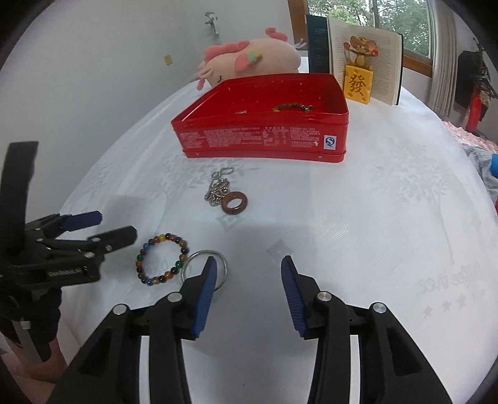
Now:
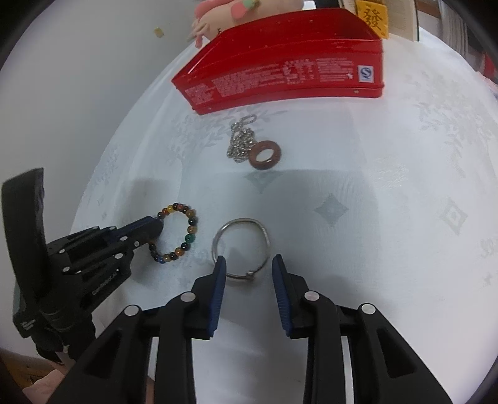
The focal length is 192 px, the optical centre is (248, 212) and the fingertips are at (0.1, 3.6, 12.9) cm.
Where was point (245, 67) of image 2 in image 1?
[232, 126]
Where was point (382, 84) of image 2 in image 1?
[343, 151]
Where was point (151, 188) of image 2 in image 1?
[135, 212]
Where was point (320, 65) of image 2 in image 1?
[293, 132]
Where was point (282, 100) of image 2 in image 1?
[257, 158]
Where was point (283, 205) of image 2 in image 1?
[242, 244]
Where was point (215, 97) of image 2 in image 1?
[204, 145]
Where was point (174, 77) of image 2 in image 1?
[173, 119]
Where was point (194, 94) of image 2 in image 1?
[187, 138]
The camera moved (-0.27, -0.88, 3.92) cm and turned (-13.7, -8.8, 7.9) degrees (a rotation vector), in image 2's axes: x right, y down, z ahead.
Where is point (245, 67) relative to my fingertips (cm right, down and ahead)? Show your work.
In image 1: (232, 126)
Lens distortion: too large to triangulate
Estimated depth ≈ 15.6 cm
Right of the camera ≈ -0.3 cm
Down from the camera ≈ -14.9 cm
From the fingertips = (right, down, depth) - fingertips = (-0.3, -14.9, 15.6) - (0.1, 3.6, 12.9) = (-0.4, -18.5, 2.7) cm
Between the fingers? no
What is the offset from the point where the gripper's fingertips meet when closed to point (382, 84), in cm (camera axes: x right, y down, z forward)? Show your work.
In image 1: (343, 151)
Lens distortion: too large to triangulate
Estimated depth ≈ 12.4 cm
Right of the camera ≈ 13.5 cm
Down from the camera ≈ -12.8 cm
From the fingertips = (right, down, depth) - fingertips = (13.5, -12.8, 12.4) - (0.1, 3.6, 12.9) = (13.4, -16.4, -0.5) cm
Between the fingers? no
